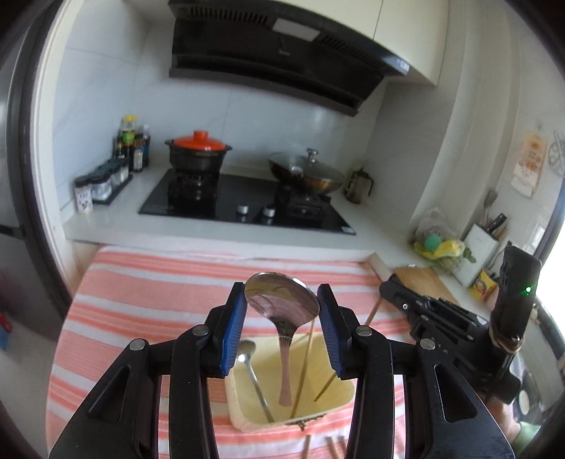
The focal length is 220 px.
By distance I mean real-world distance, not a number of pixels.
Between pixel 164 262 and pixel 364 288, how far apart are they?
0.57 meters

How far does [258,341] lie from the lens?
279 mm

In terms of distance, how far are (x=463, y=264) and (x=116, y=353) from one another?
3.851 feet

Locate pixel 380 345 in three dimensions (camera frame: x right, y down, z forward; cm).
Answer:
(3.7, 4.1, 6.7)

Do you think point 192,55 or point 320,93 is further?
point 320,93

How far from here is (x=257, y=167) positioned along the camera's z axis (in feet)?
3.46

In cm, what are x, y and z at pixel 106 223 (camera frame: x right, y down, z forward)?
(-49.0, -2.8, 46.8)

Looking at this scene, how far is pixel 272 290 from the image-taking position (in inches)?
4.79

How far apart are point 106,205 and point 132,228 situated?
184 mm

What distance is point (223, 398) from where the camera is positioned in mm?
278

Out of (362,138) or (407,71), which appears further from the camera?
(362,138)

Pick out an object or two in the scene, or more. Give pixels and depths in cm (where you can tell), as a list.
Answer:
- steel spoon (282, 304): 11.8 cm
- pink striped tablecloth (141, 300): 38.4 cm
- cream utensil holder (322, 405)
- smaller spoon (247, 353): 26.5 cm
- chopstick (304, 368): 31.1 cm

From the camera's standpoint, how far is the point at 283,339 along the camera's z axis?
109 mm

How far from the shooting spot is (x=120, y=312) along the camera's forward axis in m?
0.34

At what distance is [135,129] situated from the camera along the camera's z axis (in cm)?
71.9

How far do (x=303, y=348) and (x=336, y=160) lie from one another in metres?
1.03

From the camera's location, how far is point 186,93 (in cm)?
76.7

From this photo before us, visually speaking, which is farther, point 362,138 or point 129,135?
point 362,138
